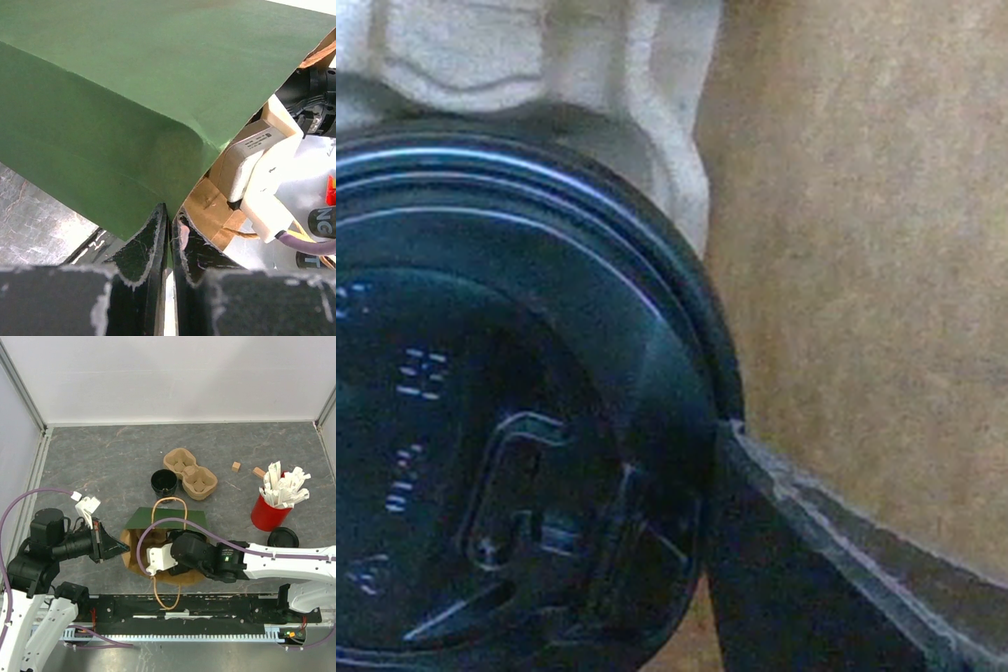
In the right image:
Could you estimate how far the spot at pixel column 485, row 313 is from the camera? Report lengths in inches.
5 in

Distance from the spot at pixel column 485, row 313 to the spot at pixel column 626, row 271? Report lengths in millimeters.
18 mm

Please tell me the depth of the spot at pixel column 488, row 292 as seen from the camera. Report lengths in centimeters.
14 cm

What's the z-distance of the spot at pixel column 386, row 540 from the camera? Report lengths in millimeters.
144 mm

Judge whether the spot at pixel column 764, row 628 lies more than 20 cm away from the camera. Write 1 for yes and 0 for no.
0

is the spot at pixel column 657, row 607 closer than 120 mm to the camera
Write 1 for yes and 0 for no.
0

